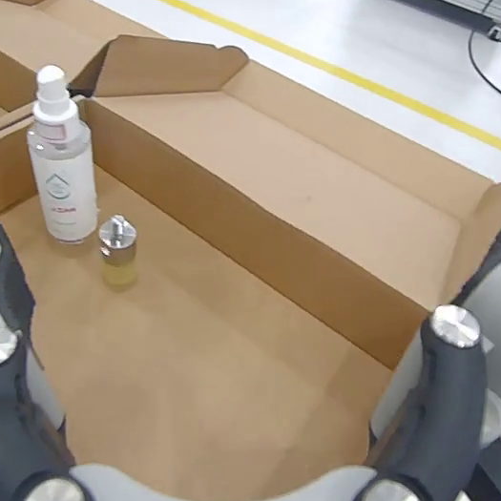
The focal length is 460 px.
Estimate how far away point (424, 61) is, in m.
2.173
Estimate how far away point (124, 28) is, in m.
0.637
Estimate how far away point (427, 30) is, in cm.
249.2
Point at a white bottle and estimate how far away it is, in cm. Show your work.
Position in the image: (57, 141)
Endpoints: (30, 157), (91, 151)
Span in pixels = √((91 − 30)² + (157 − 151)²) = 61 px
Actual span ≈ 3.9 cm
Depth = focal length × actual span / span in pixels = 460 × 3.9 / 61 = 29.4 cm
